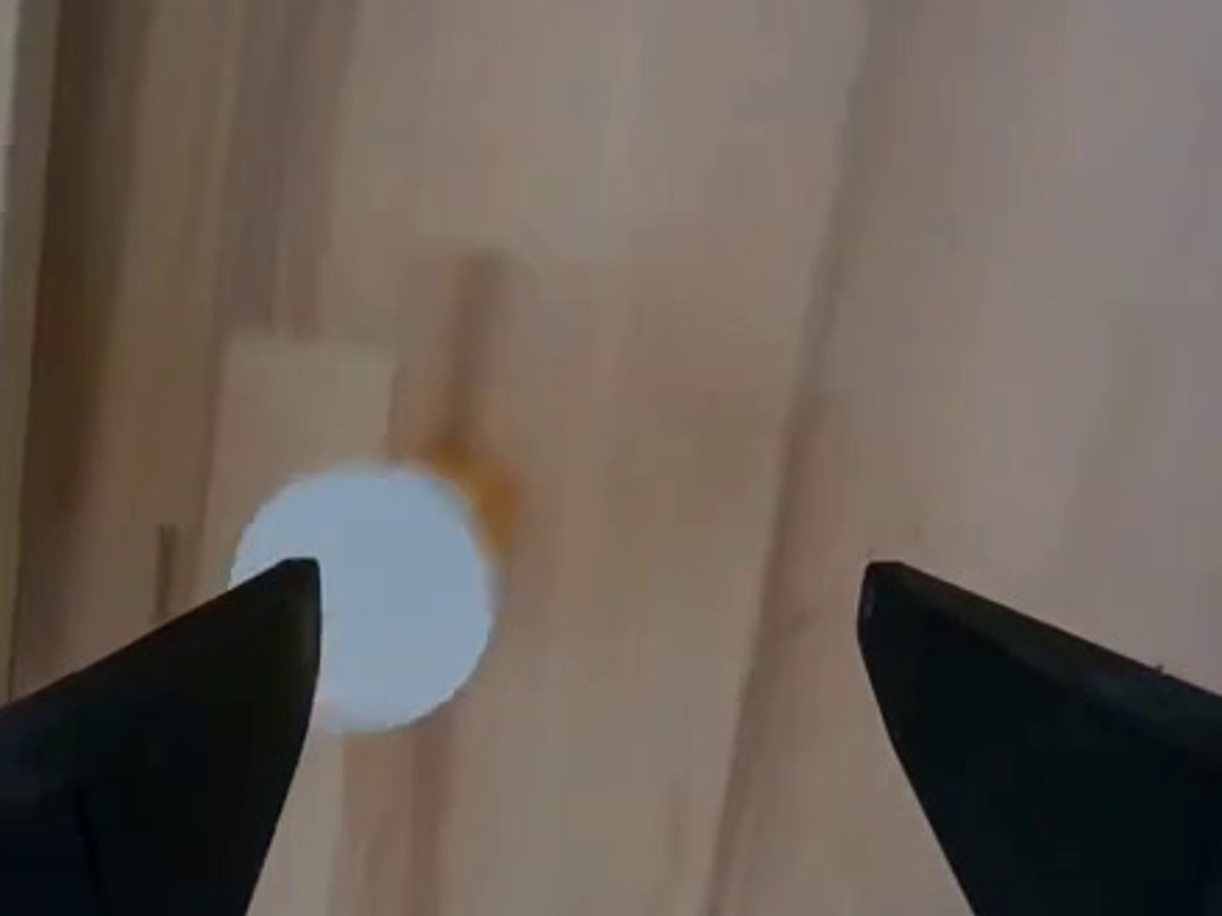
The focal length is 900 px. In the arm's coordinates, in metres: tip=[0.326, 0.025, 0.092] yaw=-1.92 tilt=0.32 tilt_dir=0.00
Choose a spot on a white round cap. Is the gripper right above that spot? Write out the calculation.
White round cap: at (382, 519)
Going straight down, the gripper lands at: (621, 513)
Offset right in the picture: about -0.039 m
Offset up in the picture: about 0.007 m
Picture right, in the arm's axes = (cos(yaw), sin(yaw)) = (cos(-1.92), sin(-1.92)) = (-0.342, -0.940)
Picture up, in the arm's axes = (-sin(yaw), cos(yaw)) = (0.940, -0.342)
Move = offset right * picture right + offset up * picture up = -0.039 * (-0.342, -0.940) + 0.007 * (0.940, -0.342) = (0.020, 0.034) m
Target = tip + move = (0.326, 0.025) + (0.020, 0.034) = (0.346, 0.059) m
Distance to move = sqrt(0.020^2 + 0.034^2) = 0.039 m
Lined up (within 0.02 m)? 0.039 >= 0.02, so no
